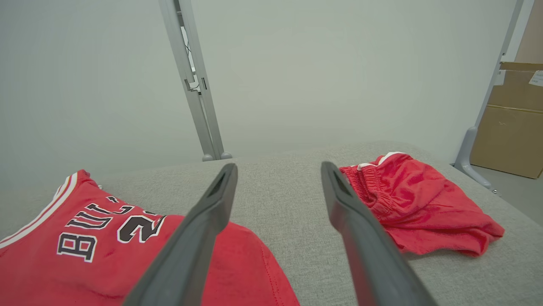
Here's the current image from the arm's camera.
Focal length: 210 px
So which is further, the point at (101, 236) or the point at (121, 280)?

the point at (101, 236)

Is the point at (438, 206) located more distant from the camera compared to the point at (435, 102)? Write 1 for yes and 0 for no.

0

Which of the two, the point at (90, 193) or the point at (84, 16), is further from the camera?

the point at (84, 16)

What's the camera depth reading for the point at (198, 177) in centimeters?

40.0 cm

how far is it the point at (90, 193) to the point at (121, 280)
Give it in centimeters.

18.5 cm

